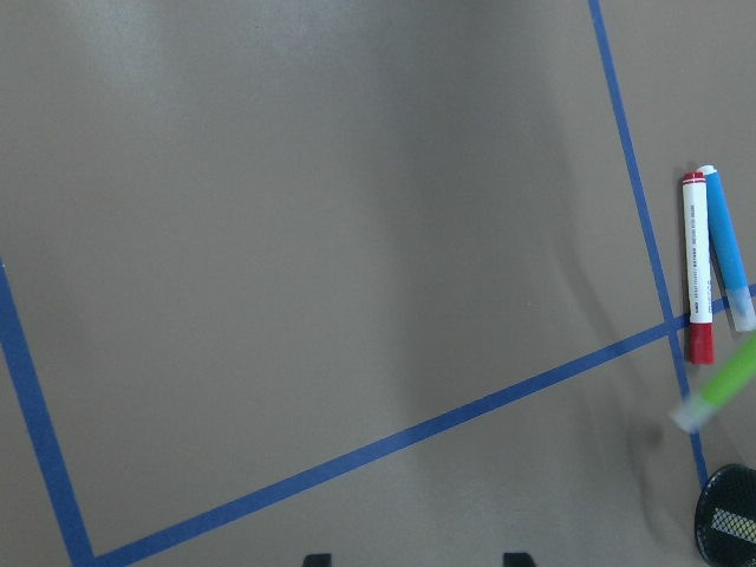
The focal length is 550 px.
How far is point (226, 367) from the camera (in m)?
0.29
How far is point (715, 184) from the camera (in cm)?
41.3
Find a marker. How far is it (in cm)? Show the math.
Pixel: (721, 223)
Edges: (705, 165), (748, 330)
Size in pixels = sqrt((748 - 705)^2 + (330 - 165)^2) = 171 px
Real size: about 13.3 cm
Distance = focal length * real size / size in pixels = 550 * 13.3 / 171 = 42.8 cm
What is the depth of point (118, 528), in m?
0.26
